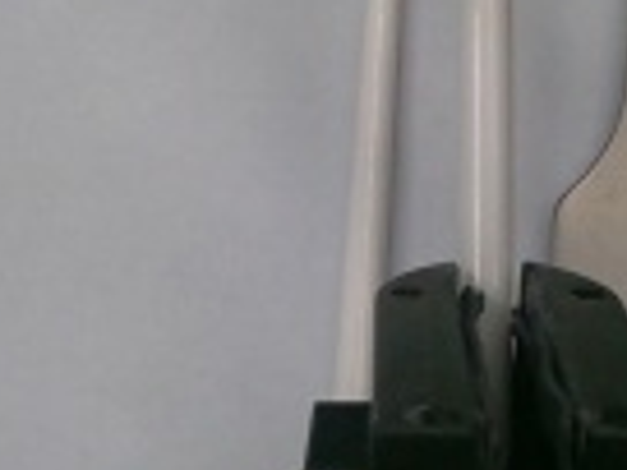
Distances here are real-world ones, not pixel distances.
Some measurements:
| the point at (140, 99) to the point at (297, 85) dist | 1 inch |
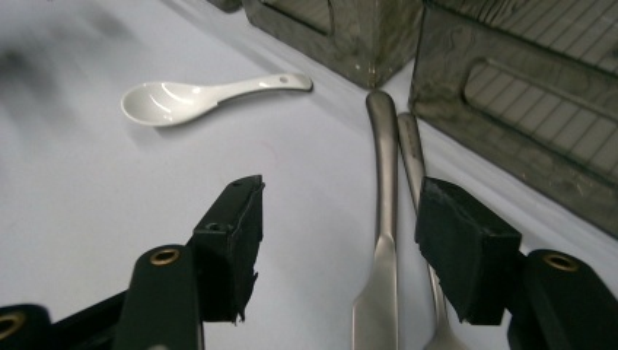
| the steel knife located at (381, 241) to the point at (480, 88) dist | 5 inches |
